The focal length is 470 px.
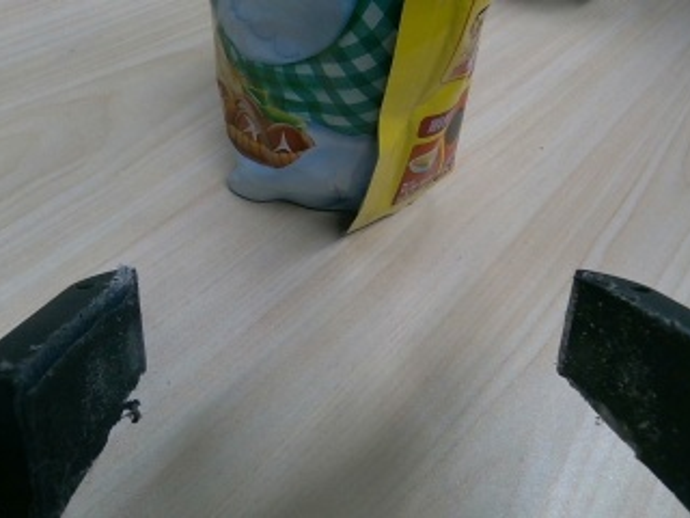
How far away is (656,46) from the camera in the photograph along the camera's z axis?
10.15 inches

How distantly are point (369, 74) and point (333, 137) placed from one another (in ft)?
0.071

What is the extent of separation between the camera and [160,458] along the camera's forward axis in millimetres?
111

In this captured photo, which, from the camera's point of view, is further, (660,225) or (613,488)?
(660,225)

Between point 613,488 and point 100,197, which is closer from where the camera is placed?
point 613,488

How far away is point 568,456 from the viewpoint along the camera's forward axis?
13.0 cm

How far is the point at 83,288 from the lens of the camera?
77 mm

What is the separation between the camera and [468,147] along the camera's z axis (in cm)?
19.0

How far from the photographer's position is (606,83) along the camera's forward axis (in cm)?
23.2

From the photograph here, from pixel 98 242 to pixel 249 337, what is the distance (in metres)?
0.057

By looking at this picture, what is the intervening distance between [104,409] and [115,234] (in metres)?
0.081

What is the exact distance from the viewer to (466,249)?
0.162m

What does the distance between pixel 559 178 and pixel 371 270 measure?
0.092 m

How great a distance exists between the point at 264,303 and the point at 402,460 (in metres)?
0.057

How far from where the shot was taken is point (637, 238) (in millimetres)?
178

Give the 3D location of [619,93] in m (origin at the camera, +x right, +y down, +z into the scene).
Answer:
(0.128, -0.078, 0.228)

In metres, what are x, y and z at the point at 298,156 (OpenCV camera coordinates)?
(-0.013, -0.029, 0.129)

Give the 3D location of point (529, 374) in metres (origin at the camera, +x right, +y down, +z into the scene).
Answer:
(0.054, 0.034, 0.141)

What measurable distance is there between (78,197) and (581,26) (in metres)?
0.261

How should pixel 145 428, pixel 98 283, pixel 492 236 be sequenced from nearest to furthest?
pixel 98 283
pixel 145 428
pixel 492 236

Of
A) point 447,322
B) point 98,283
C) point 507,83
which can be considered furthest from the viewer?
point 507,83

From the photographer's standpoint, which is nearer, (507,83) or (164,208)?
(164,208)

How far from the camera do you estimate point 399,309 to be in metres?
0.145
